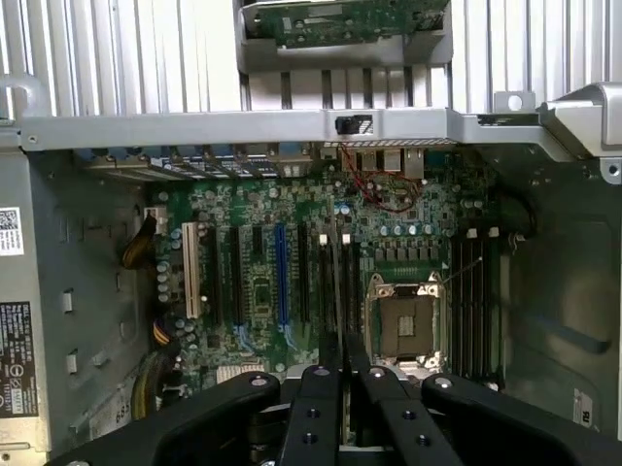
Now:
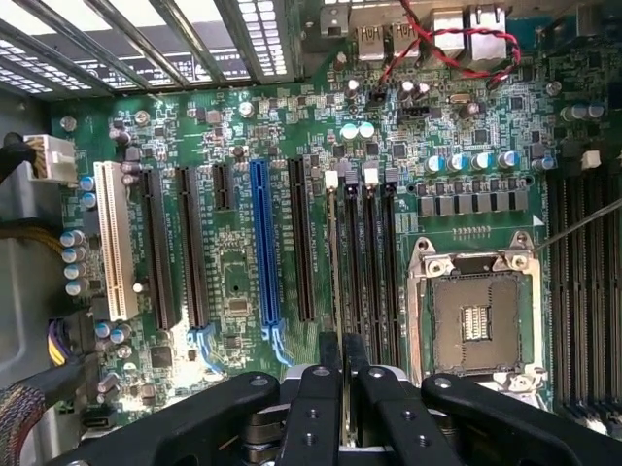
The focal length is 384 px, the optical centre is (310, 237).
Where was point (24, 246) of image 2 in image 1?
[139, 272]
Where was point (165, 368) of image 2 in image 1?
[215, 348]
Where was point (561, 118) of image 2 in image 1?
[460, 206]
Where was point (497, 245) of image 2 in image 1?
[420, 279]
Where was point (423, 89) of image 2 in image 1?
[378, 188]
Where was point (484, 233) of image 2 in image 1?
[413, 272]
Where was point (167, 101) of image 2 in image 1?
[225, 185]
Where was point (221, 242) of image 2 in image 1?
[254, 271]
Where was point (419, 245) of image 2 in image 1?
[374, 277]
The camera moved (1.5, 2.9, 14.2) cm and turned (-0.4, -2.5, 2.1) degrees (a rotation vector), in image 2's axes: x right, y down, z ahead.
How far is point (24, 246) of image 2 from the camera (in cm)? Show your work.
In image 1: (139, 272)
Lens distortion: small
With the camera's turn undone = (139, 272) rotated by (0.4, 2.5, -2.1) degrees = (160, 275)
Parallax in x = 160 - 24 = 136 px
Pixels from centre = 160 - 310 = -150 px
Depth = (focal length * move right - pixels from centre * move ahead) / parallax = (384 * 1.5 - (-150) * 14.2) / 136 = (576 - (-2130)) / 136 = 2706 / 136 = 19.9 cm
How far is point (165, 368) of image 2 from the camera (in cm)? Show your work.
In image 1: (215, 348)
Lens distortion: small
With the camera's turn undone = (215, 348) rotated by (0.4, 2.5, -2.1) degrees = (237, 347)
Parallax in x = 237 - 165 = 72 px
Pixels from centre = 237 - 310 = -73 px
Depth = (focal length * move right - pixels from centre * move ahead) / parallax = (384 * 1.5 - (-73) * 14.2) / 72 = (576 - (-1036.6)) / 72 = 1612.6 / 72 = 22.4 cm
